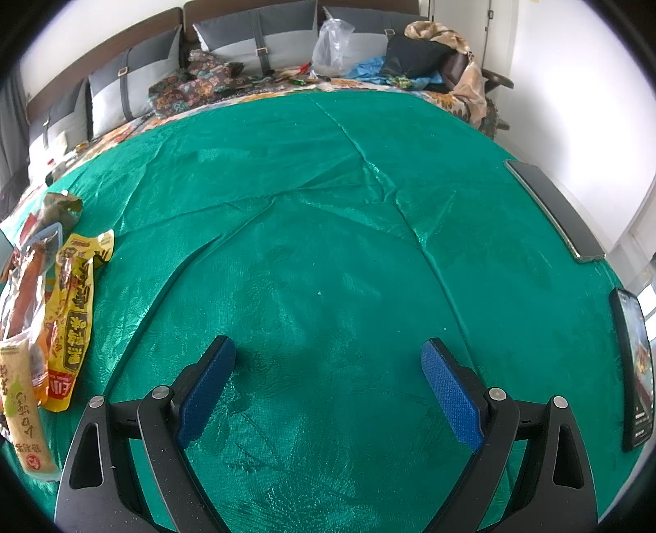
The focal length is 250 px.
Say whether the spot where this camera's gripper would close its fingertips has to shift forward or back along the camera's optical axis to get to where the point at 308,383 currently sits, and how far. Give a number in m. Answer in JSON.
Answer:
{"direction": "back", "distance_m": 0.022}

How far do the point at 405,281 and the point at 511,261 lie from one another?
0.296ft

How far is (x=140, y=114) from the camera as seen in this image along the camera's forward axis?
29.94 inches

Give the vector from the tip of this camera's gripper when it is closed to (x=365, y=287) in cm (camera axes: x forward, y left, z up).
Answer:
(0.9, -2.2, 2.8)

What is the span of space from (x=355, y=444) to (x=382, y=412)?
19 millimetres

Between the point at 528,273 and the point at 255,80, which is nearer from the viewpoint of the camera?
the point at 528,273

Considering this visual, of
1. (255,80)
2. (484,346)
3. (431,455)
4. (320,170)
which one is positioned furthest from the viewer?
(255,80)

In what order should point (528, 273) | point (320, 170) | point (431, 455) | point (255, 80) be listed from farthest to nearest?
1. point (255, 80)
2. point (320, 170)
3. point (528, 273)
4. point (431, 455)

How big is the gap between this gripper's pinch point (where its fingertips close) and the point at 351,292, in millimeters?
30

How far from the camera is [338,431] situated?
0.09 metres

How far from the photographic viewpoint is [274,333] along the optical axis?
122 millimetres

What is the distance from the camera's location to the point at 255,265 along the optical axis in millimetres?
148

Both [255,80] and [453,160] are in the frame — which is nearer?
[453,160]

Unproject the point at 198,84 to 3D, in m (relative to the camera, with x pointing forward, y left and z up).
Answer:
(0.637, 0.453, 0.670)

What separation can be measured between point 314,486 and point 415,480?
0.04 meters

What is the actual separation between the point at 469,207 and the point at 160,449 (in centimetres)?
23.7

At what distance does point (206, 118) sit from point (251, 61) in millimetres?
775

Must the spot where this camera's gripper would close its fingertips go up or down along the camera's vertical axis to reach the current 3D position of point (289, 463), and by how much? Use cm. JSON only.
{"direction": "down", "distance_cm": 4.5}

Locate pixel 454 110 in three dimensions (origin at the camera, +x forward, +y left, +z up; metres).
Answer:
(0.728, -0.497, 0.617)

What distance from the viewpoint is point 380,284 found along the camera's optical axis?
0.455 ft

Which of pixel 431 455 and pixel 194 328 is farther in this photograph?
pixel 194 328

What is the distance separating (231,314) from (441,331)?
0.368 ft

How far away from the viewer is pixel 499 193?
7.85 inches

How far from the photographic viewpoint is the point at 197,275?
144mm

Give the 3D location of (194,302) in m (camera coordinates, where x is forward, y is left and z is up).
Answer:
(0.132, 0.075, -0.018)

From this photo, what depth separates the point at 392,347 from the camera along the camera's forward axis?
117mm

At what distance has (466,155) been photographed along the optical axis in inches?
9.66
